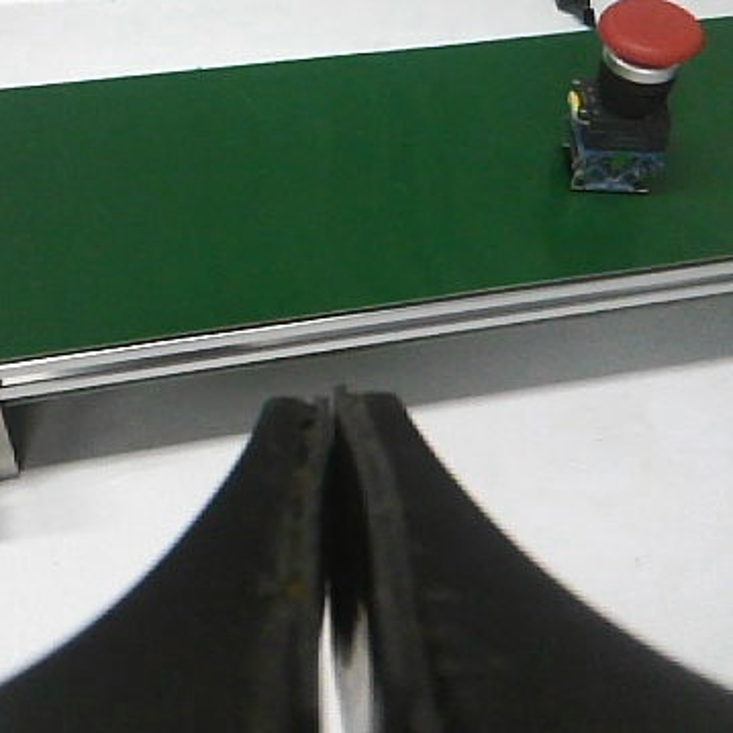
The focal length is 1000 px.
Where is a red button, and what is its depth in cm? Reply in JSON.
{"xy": [648, 31], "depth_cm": 37.3}
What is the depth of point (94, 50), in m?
0.58
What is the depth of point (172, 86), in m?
0.45
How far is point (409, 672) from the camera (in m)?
0.07
